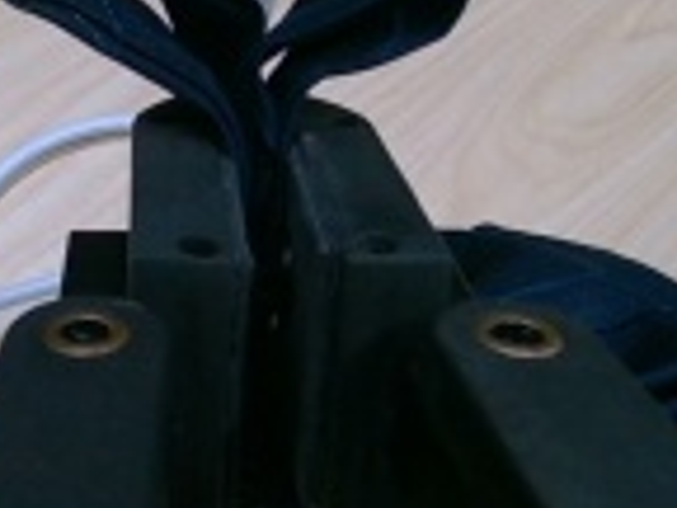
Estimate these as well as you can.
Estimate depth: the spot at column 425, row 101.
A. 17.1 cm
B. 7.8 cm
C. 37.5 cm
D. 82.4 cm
C. 37.5 cm
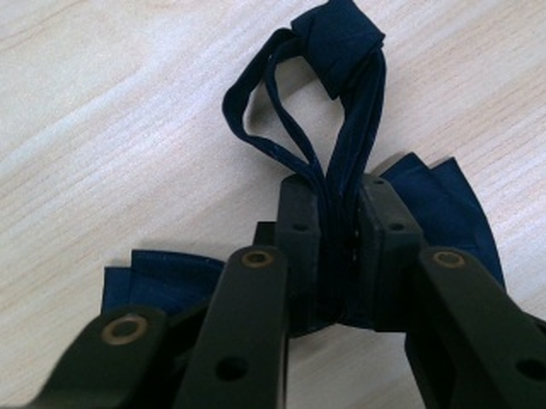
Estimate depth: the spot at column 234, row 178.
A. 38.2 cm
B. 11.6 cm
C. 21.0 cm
B. 11.6 cm
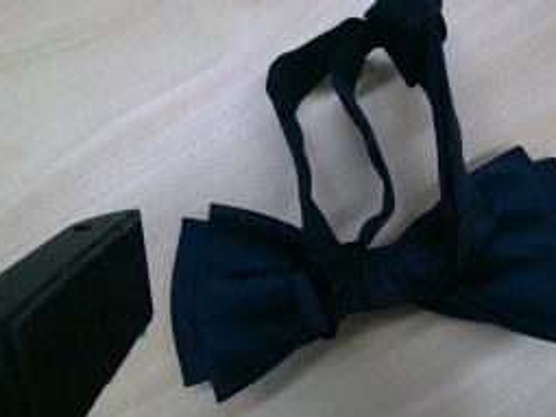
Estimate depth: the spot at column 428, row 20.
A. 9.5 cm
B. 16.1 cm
A. 9.5 cm
